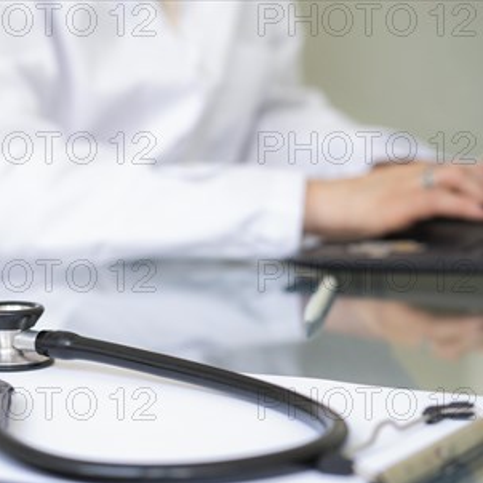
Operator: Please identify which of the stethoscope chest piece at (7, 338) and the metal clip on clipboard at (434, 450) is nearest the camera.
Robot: For the stethoscope chest piece at (7, 338) versus the metal clip on clipboard at (434, 450), closer to the camera is the metal clip on clipboard.
